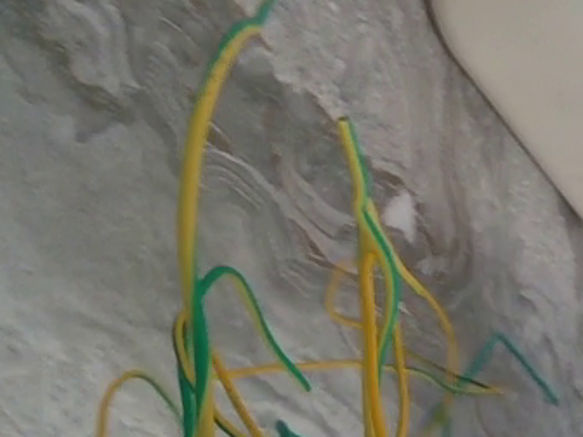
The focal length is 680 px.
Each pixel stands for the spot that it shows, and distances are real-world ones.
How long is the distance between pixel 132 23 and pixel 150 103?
2.1 centimetres

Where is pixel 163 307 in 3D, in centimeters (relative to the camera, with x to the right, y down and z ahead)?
(-3.6, 2.6, 19.7)

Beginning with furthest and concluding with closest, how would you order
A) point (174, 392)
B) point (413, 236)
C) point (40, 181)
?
point (413, 236), point (174, 392), point (40, 181)

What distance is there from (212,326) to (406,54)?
133 mm

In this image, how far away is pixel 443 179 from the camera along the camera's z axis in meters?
0.289

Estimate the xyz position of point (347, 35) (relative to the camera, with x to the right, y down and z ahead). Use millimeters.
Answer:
(20, -64, 246)

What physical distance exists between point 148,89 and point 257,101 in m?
0.038

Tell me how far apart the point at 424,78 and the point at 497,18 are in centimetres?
4.0

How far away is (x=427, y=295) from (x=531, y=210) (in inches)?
3.80

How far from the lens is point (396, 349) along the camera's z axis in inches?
10.64

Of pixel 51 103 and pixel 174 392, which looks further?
pixel 174 392

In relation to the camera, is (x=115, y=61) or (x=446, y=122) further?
(x=446, y=122)

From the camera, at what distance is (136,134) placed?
0.191 m

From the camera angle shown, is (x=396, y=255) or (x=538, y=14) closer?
(x=538, y=14)

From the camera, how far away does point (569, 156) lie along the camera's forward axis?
30.6cm

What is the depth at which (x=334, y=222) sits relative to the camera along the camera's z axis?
24.5cm

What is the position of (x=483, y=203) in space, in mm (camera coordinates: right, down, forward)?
(89, -7, 312)

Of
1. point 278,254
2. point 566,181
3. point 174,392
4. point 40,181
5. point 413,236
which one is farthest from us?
point 566,181

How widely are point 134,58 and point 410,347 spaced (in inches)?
6.23

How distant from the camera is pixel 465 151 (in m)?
0.300

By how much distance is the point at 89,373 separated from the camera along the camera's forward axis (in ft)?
0.597

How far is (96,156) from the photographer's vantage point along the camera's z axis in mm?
183

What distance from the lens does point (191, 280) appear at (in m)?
0.203
